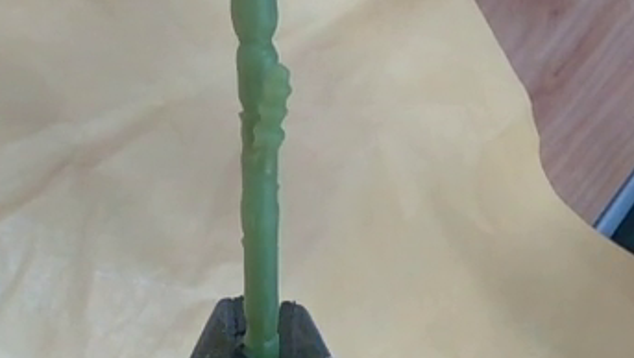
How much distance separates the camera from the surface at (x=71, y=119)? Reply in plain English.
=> The surface at (x=71, y=119) is at a depth of 11.2 inches.
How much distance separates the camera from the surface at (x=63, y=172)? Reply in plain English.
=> The surface at (x=63, y=172) is at a depth of 11.0 inches.
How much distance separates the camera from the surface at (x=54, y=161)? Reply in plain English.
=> The surface at (x=54, y=161) is at a depth of 11.0 inches.
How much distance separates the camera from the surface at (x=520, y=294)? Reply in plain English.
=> The surface at (x=520, y=294) is at a depth of 15.2 inches.
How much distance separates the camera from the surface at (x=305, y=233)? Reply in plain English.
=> The surface at (x=305, y=233) is at a depth of 12.9 inches.
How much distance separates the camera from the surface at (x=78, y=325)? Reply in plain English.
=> The surface at (x=78, y=325) is at a depth of 10.6 inches.
